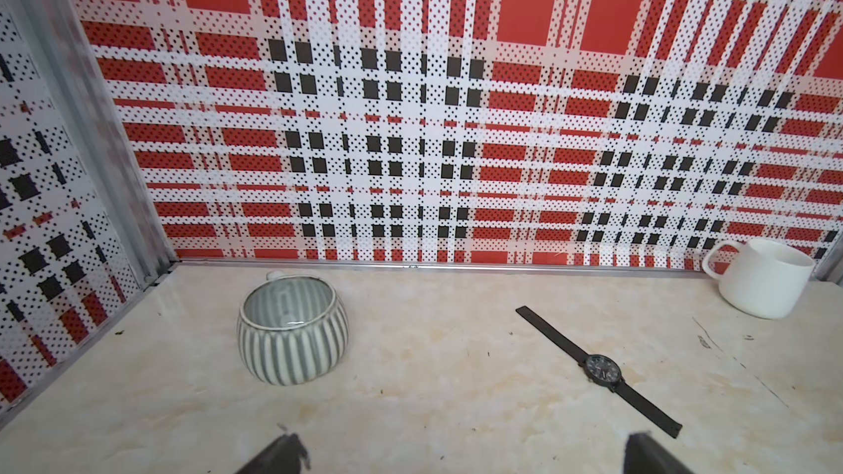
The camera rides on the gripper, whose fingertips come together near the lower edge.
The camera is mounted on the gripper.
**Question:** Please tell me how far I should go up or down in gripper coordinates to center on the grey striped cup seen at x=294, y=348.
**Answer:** For the arm to point straight at the grey striped cup seen at x=294, y=348, its up/down shift in the gripper frame is 0.116m down.

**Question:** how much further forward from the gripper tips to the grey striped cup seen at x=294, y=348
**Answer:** That'd be 0.180m.

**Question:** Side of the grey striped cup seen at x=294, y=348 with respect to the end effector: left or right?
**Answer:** For the grey striped cup seen at x=294, y=348, it's left.

